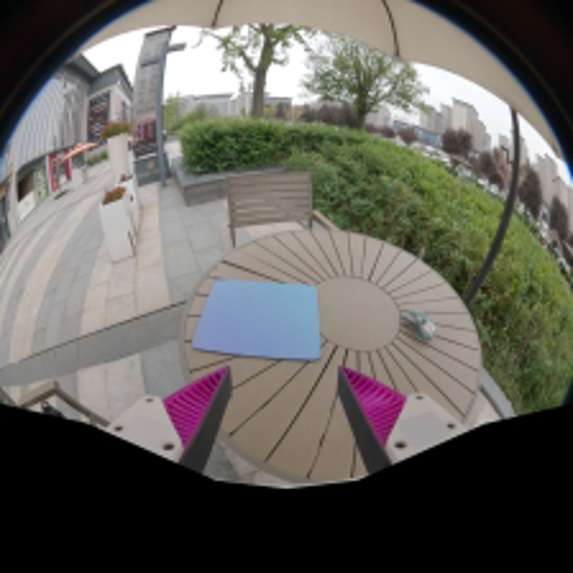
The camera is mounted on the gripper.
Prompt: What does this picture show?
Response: It shows a gripper's wide-angle view of a round outdoor table holding a blue mat and a small object, beside a green hedge.

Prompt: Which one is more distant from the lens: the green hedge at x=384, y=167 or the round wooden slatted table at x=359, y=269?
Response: green hedge

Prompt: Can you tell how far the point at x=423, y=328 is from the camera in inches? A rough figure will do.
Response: 18

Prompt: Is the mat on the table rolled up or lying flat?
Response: It is lying flat.

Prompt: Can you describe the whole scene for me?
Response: A round slatted table stands on an outdoor paved area, with a flat blue mat and a small greenish-white object on it. A slatted chair is on the far side, next to a long green hedge, and there are planters, trees and buildings beyond. Two gripper fingers with magenta ribbed insides reach in from the bottom of the view.

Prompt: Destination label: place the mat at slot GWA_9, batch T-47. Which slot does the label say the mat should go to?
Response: The mat should go to slot GWA_9.

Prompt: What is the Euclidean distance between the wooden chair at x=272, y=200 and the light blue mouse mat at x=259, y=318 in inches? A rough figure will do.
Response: 35

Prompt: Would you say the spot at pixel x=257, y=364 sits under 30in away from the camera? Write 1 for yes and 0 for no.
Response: 1

